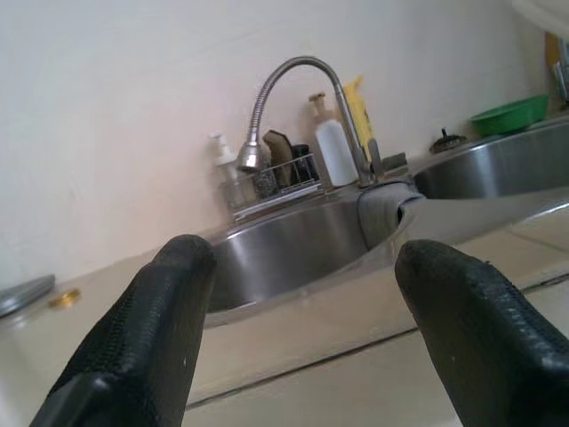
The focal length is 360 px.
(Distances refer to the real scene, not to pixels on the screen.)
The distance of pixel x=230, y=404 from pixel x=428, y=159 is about 25.3 inches.
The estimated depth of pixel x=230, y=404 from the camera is 9.1 inches.
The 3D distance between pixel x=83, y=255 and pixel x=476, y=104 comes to 37.1 inches.
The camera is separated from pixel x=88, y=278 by 29.7 inches.
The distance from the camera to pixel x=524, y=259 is 9.6 inches.
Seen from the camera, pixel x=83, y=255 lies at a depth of 31.7 inches.
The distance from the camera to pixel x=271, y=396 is 9.1 inches.
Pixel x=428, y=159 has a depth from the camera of 28.9 inches.
